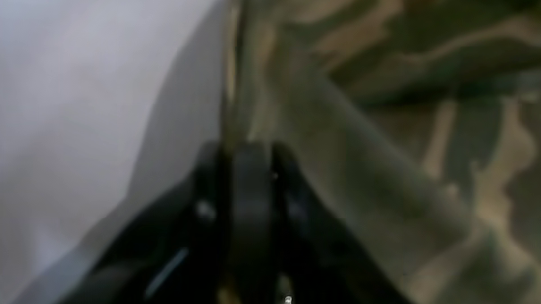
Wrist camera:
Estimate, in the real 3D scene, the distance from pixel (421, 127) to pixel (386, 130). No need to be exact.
About 1 centimetre apart.
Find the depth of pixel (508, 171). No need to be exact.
It's 15 centimetres away.
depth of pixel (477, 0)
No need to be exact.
Estimated at 15 centimetres.
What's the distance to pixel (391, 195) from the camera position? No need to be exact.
It's 14 centimetres away.
